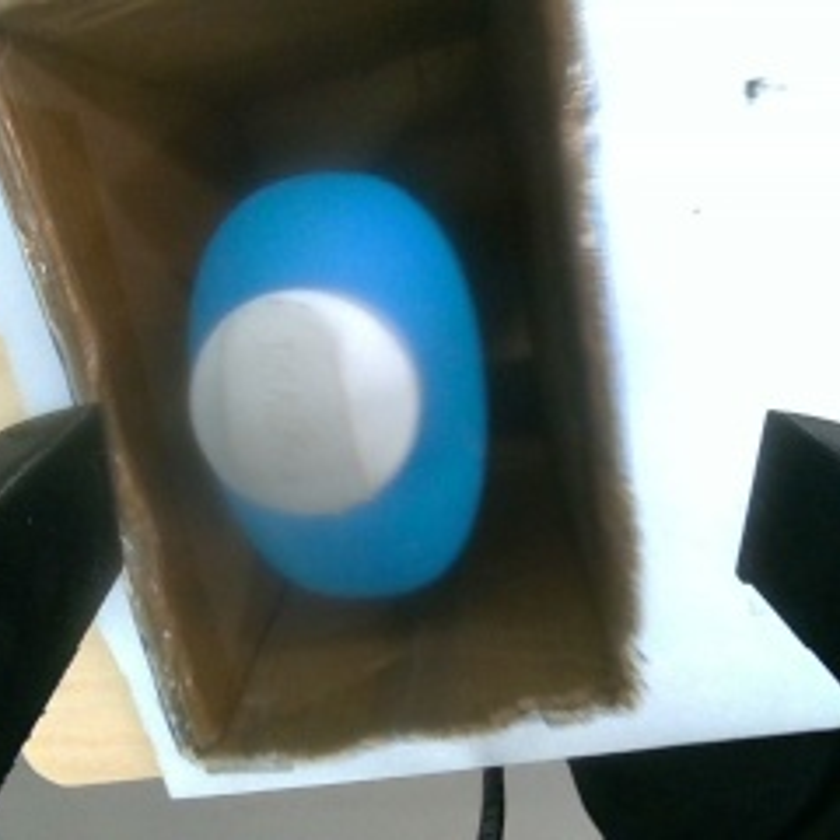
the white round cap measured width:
3.1cm
